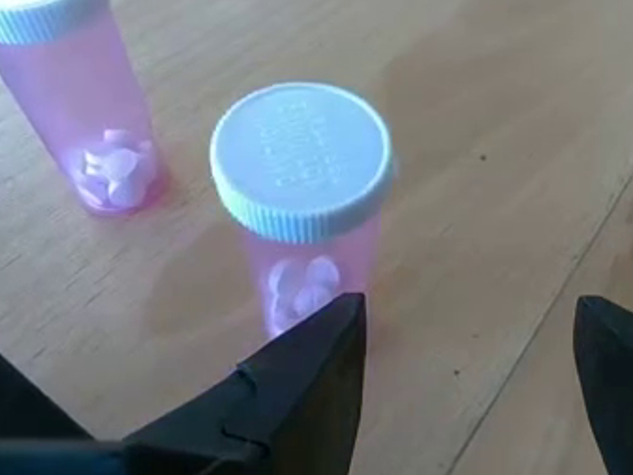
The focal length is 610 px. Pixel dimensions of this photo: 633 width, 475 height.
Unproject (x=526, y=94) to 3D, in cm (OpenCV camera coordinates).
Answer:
(6.6, -4.5, 18.2)

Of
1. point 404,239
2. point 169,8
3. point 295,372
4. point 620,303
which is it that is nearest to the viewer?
point 295,372

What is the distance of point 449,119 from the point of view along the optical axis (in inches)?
6.99

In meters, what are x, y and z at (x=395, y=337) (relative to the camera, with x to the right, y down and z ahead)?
(0.019, 0.023, 0.141)

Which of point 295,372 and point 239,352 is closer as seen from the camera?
point 295,372

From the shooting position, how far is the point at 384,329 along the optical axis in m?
0.142

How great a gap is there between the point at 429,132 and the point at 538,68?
0.158 ft

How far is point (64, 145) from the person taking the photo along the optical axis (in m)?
0.141

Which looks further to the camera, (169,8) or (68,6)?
(169,8)

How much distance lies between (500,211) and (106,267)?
10.0cm

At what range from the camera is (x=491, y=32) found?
0.199 m

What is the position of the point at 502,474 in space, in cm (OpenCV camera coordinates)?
(8.3, 10.6, 26.3)

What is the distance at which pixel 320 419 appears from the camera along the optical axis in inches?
2.86

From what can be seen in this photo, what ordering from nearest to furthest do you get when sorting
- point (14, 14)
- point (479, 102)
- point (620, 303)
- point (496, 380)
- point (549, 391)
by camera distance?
point (14, 14) < point (496, 380) < point (479, 102) < point (549, 391) < point (620, 303)

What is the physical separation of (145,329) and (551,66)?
145 mm

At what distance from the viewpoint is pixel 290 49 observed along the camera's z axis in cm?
19.6

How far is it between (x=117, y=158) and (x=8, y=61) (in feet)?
0.113

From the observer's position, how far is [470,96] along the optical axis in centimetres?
18.2

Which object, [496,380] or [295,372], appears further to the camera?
[496,380]

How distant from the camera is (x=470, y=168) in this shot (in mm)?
167

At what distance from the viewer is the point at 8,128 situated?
18.1 centimetres

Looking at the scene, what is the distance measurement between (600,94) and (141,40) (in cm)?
14.5

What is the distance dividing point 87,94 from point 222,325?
0.186 feet
